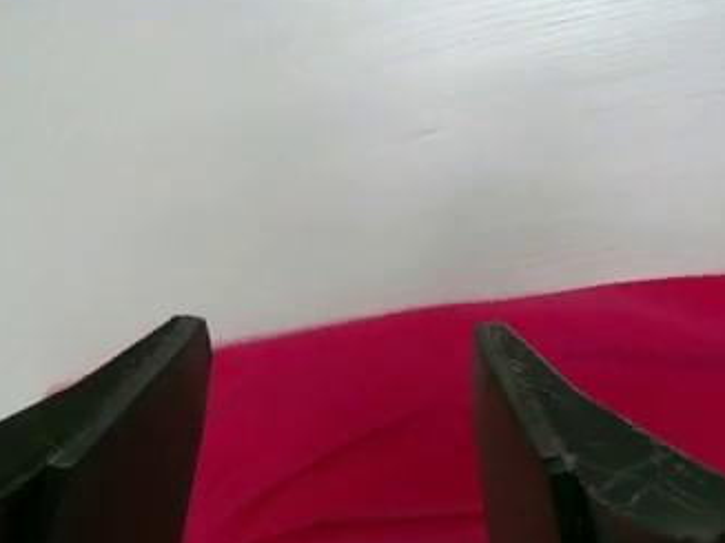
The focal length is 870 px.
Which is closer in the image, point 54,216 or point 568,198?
point 568,198

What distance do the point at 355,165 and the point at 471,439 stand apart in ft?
0.36

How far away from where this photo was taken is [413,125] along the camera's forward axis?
1.046 ft

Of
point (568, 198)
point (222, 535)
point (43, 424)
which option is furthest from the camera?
point (222, 535)

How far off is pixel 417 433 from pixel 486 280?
63mm

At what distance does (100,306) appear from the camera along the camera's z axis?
0.35 meters

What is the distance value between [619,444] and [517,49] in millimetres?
238

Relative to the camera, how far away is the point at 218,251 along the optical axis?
13.45 inches

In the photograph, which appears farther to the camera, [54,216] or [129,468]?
[54,216]

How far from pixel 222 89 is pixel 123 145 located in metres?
0.05

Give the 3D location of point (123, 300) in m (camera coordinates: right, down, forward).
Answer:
(-0.097, 0.011, 0.353)

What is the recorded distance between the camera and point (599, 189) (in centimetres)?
31.0

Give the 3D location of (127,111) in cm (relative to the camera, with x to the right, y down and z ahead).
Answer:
(-9.2, -6.3, 33.9)

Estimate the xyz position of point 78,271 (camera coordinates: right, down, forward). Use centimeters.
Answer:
(-11.5, 0.0, 35.5)

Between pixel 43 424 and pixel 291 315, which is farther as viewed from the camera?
pixel 291 315

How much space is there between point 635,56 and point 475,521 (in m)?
0.18

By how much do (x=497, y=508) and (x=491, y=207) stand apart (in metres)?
0.21

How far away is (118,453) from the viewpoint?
0.10 meters

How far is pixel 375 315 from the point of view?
33.2 centimetres

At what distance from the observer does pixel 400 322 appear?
0.33 metres

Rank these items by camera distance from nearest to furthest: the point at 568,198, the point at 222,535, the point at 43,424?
the point at 43,424, the point at 568,198, the point at 222,535

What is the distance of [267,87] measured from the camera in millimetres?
327

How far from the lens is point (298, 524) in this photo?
0.35m
